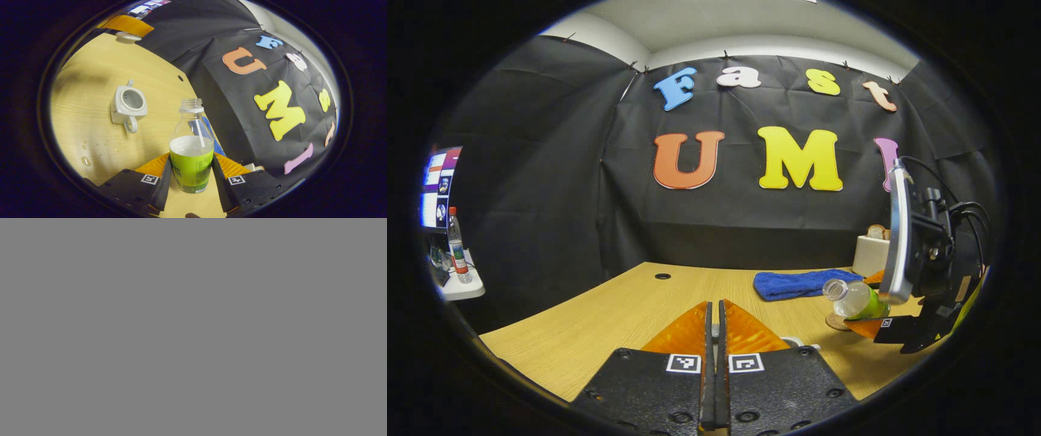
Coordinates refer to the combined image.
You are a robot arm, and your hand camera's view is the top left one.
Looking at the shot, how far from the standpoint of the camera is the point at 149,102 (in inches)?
12.28

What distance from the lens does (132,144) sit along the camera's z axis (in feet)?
0.583

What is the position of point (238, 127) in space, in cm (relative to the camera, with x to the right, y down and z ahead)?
(27.9, 11.6, 56.3)

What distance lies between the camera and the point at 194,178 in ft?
0.343

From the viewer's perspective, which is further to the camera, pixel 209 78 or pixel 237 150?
pixel 209 78

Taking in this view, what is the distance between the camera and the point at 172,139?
11.2 cm

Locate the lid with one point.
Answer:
[128, 36]

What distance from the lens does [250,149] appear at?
1.617ft

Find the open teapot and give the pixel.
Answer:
[128,104]

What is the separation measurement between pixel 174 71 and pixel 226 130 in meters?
0.638

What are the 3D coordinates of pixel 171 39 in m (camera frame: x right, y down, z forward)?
(-0.237, -0.828, 0.695)

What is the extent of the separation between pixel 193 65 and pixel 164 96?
62.8 centimetres

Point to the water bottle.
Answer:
[191,148]

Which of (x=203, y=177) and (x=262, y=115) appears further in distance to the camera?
(x=262, y=115)

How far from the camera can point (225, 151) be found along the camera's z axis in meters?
0.574

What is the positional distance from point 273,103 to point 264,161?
429 millimetres

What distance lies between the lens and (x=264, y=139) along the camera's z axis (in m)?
0.470

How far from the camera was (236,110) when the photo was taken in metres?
0.593

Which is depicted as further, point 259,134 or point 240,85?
point 240,85

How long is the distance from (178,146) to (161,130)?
7.79 inches
